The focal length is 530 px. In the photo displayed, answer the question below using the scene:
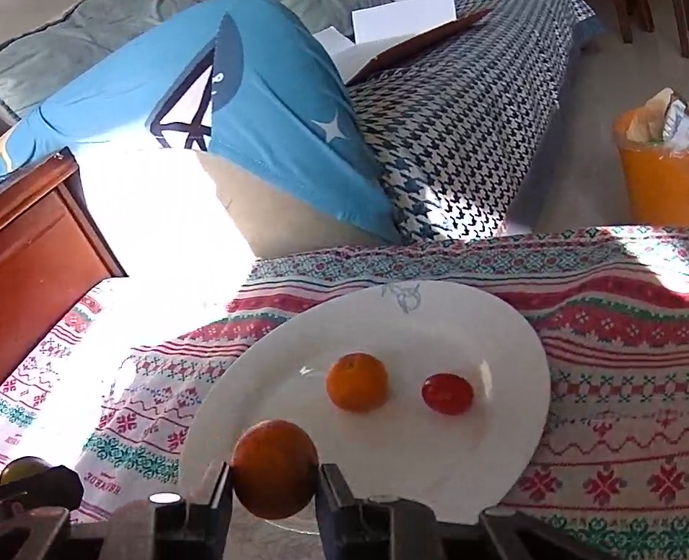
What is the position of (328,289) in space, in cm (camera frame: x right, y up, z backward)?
(-1.2, -0.7, -39.7)

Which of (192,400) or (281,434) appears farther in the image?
(192,400)

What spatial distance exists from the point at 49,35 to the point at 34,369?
60.4 centimetres

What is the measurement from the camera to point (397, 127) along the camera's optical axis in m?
0.531

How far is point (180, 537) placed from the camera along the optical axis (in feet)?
0.276

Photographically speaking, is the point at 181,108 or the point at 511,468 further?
the point at 181,108

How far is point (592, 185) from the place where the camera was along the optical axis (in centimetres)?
104.1

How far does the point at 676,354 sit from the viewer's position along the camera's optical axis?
0.759ft

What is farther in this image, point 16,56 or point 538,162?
point 538,162

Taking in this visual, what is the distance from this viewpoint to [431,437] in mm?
249

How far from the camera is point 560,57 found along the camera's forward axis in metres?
1.204

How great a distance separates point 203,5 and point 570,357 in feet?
1.158

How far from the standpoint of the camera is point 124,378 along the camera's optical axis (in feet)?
1.317

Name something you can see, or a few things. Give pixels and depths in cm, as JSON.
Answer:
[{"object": "white plate", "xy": [508, 326], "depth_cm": 27.9}, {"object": "orange", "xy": [275, 470], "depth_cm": 13.0}]

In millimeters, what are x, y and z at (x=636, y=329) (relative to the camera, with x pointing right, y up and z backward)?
(158, -21, -258)

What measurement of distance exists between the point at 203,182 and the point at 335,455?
0.285m

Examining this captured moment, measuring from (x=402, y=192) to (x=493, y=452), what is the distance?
0.994 ft

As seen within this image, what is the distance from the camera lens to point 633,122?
677 mm
